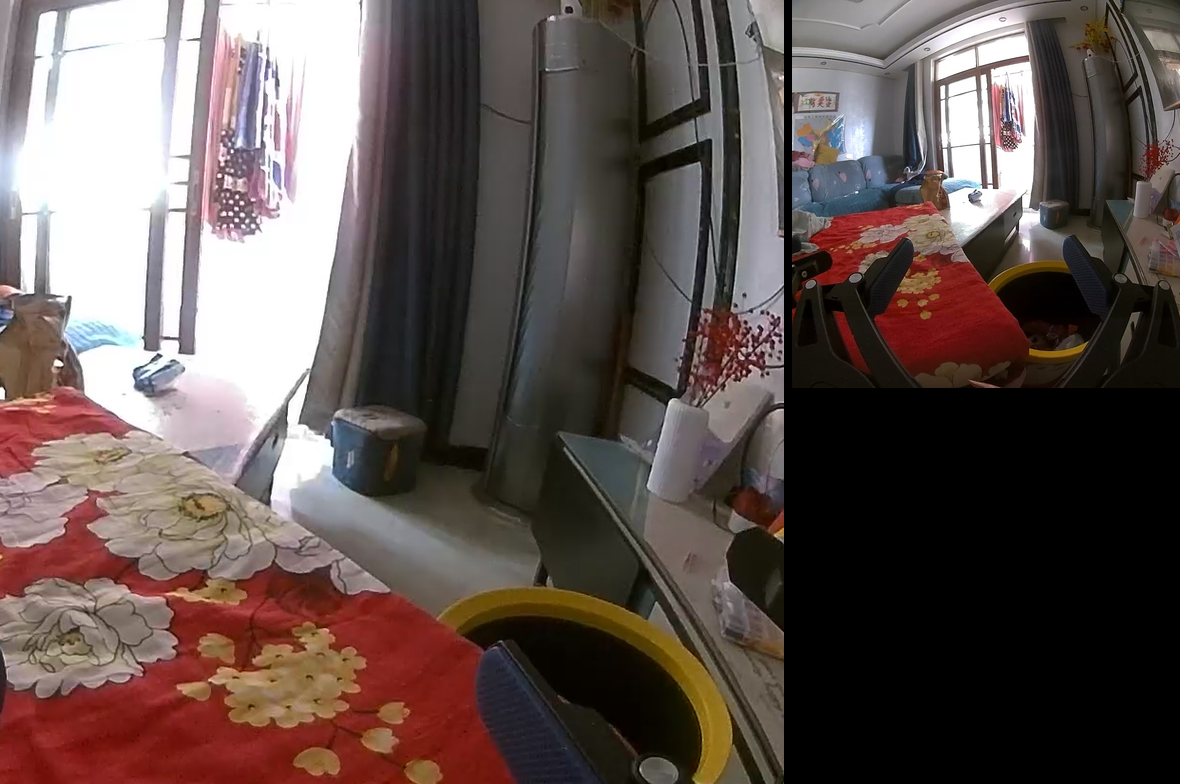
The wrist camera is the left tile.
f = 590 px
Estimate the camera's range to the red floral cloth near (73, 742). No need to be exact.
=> 19 centimeters
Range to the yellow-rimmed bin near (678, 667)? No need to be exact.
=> 44 centimeters
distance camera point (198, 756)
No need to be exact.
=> 20 centimeters
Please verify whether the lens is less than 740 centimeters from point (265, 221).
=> yes
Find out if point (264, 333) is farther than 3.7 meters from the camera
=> no
